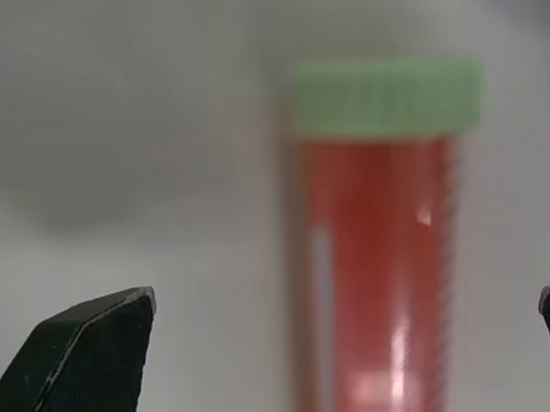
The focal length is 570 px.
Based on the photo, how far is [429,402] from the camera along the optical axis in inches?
5.06

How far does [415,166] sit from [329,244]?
23 millimetres

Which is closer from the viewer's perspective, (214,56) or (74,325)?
(74,325)

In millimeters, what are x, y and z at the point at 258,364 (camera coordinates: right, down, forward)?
(-4, 37, 129)

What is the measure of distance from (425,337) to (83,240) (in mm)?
78

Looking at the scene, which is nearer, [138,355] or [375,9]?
[138,355]

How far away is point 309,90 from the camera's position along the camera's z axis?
0.112 meters

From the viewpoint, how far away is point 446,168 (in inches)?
4.68

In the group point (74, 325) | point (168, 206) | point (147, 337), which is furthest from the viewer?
point (168, 206)

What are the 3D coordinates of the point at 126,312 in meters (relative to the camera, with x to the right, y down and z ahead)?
(-0.023, 0.017, 0.088)

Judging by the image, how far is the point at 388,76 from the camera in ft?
0.364

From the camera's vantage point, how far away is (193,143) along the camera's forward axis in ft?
0.388

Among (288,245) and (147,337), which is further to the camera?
(288,245)

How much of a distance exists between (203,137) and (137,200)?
0.75 inches

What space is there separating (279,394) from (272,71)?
0.074 metres

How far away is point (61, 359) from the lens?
0.221ft

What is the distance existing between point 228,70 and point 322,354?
6.4cm

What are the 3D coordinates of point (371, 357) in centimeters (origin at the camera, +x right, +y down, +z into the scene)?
(2.1, 3.3, 12.0)

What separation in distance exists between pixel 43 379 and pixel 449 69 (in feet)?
0.315

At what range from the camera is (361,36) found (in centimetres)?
11.7

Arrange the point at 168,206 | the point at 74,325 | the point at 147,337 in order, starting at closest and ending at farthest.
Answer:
the point at 74,325
the point at 147,337
the point at 168,206

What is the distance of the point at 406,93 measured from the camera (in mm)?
112

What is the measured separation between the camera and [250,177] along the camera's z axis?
121 mm
